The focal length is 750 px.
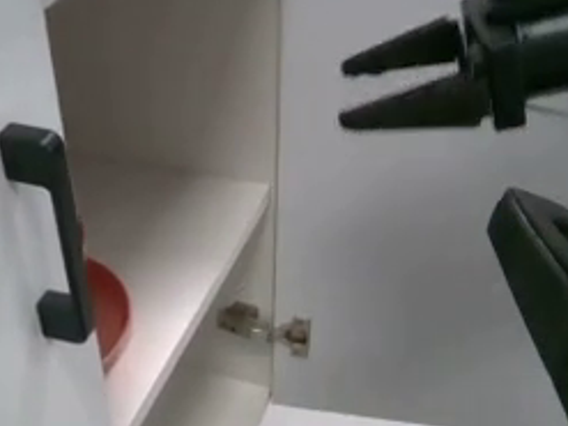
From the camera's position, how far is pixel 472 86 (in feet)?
1.330

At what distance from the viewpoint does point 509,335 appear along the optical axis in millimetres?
760

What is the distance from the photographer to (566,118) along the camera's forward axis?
65.3 cm

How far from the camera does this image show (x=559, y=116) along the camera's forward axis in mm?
652

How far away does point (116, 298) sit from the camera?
549 mm
